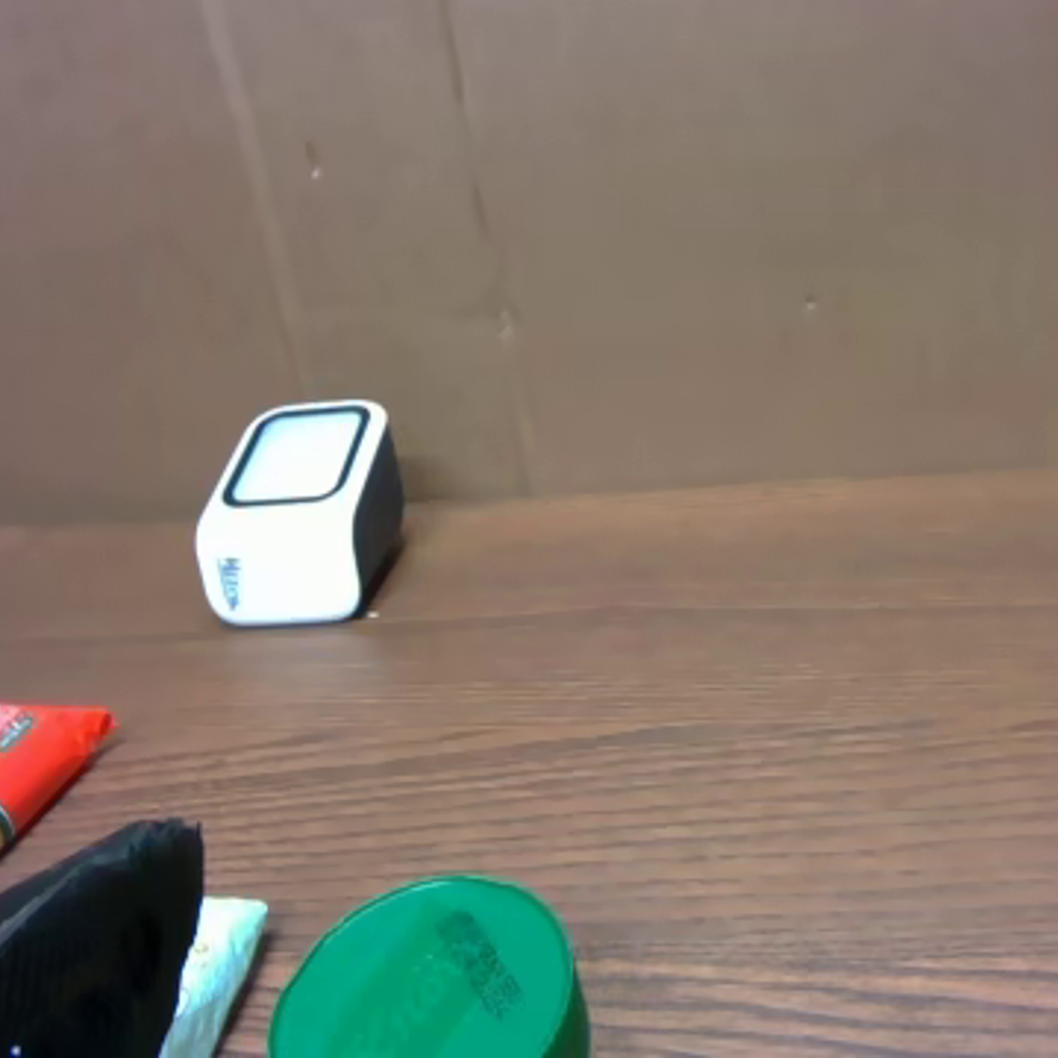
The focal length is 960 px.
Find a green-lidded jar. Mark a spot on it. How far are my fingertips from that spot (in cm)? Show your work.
Where the fingertips would meet: pixel (656, 875), depth: about 9.5 cm
Green-lidded jar: pixel (436, 980), depth: about 20.7 cm
Forward = object depth - fingertip depth = 20.7 - 9.5 = 11.2 cm
Right of the fingertips: about -4.8 cm
Down from the fingertips: about 6.4 cm
Straight-line distance = sqrt(forward^2 + right^2 + down^2) = sqrt(11.2^2 + (-4.8)^2 + 6.4^2) = 13.8 cm
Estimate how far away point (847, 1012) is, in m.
0.28
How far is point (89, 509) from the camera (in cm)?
70.5
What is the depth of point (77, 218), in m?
0.61
